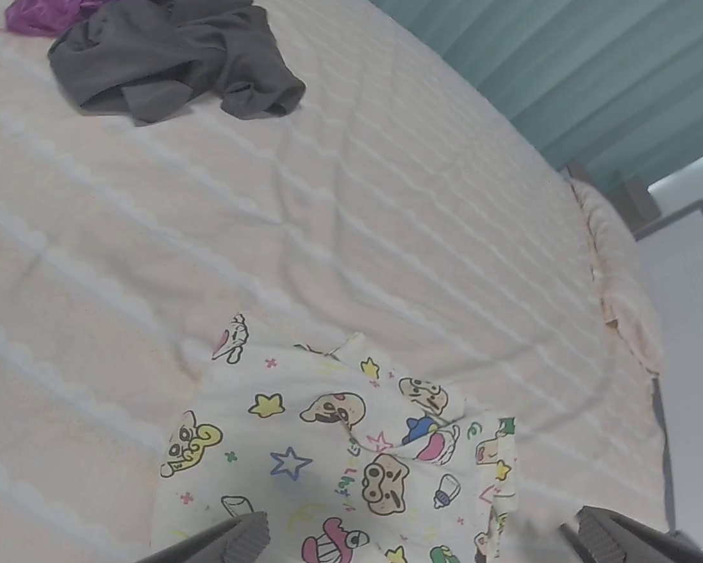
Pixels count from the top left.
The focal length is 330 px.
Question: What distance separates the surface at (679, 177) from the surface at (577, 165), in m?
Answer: 0.525 m.

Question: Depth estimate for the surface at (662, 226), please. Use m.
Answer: 1.060 m.

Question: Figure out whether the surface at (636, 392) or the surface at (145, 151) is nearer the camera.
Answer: The surface at (145, 151).

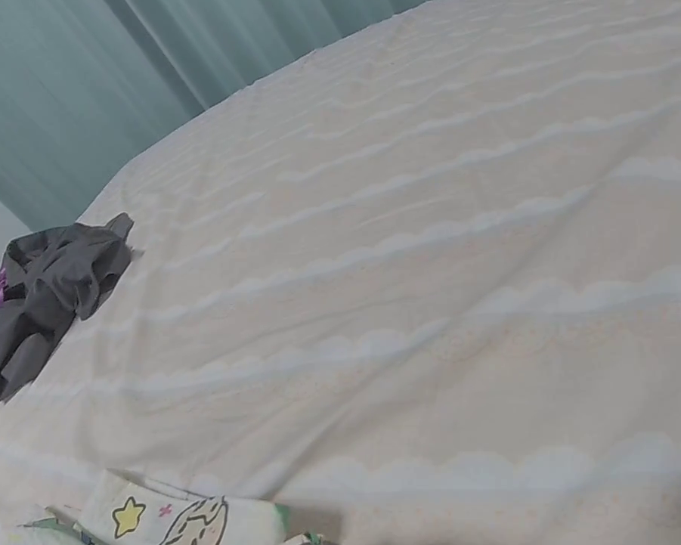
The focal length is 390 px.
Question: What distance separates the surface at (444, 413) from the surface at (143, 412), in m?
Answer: 0.203 m.

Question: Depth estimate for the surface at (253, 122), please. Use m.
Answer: 0.699 m.

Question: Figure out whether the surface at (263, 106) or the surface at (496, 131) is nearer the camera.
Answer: The surface at (496, 131).

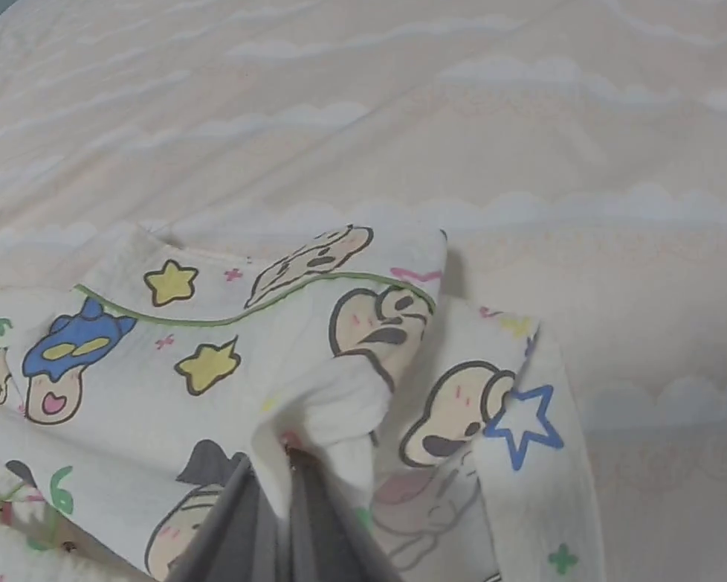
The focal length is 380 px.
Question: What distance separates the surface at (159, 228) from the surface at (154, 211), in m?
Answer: 0.015 m.

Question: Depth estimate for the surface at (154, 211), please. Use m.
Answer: 0.179 m.

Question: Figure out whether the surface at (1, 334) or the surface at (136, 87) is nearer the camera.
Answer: The surface at (1, 334).

